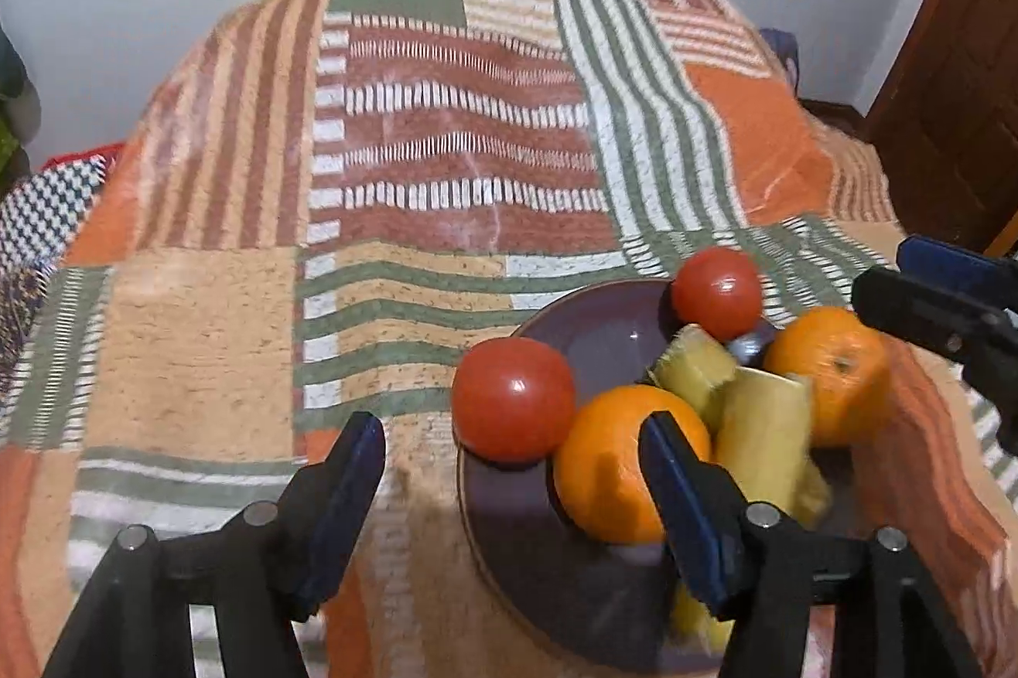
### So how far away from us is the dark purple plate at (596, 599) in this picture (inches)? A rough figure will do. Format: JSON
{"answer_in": 6}

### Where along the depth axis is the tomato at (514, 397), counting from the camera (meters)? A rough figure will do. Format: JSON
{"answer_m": 0.16}

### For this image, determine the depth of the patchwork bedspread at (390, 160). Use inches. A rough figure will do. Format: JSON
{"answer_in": 11}

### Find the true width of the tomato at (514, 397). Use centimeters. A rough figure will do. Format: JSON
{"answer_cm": 4}

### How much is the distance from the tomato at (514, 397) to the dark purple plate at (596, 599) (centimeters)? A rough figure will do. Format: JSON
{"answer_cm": 9}

